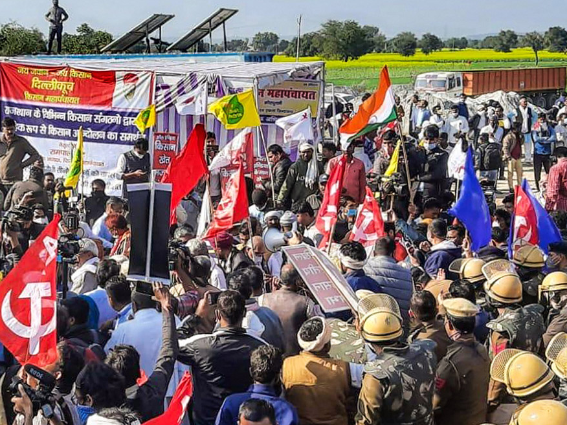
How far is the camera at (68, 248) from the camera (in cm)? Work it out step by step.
Edges: (70, 234), (70, 262)
True size ≈ 24.5 cm
Size in pixels = 262 - 234 = 28 px
Focal length ≈ 820 px
Depth = focal length * true size / size in pixels = 820 * 24.5 / 28 = 717.5 cm
